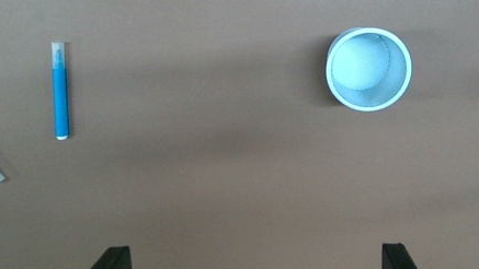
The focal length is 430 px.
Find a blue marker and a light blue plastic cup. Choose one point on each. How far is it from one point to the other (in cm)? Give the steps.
Blue marker: at (57, 46), depth ≈ 55.0 cm
Light blue plastic cup: at (368, 62), depth ≈ 54.0 cm
Offset across the image ≈ 40.4 cm
Depth offset = 55.0 − 54.0 = 1.0 cm
Total distance = √(offset across the image² + depth offset²) = √(40.4² + 1.0²) = 40.4 cm
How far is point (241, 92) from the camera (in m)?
0.559
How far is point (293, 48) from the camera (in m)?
0.544
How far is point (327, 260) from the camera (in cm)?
60.8
